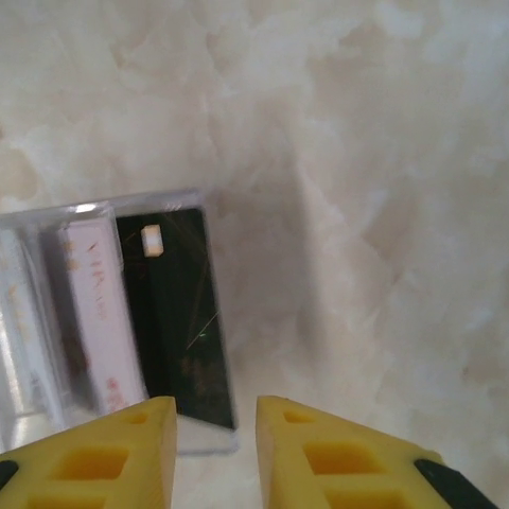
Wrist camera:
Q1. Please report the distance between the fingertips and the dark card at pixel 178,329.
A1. 7.1 cm.

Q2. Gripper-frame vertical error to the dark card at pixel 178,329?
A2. Down 2.3 cm.

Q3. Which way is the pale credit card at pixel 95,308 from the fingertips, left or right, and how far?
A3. Left 4.7 cm.

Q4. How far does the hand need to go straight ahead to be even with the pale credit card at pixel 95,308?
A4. 7.2 cm.

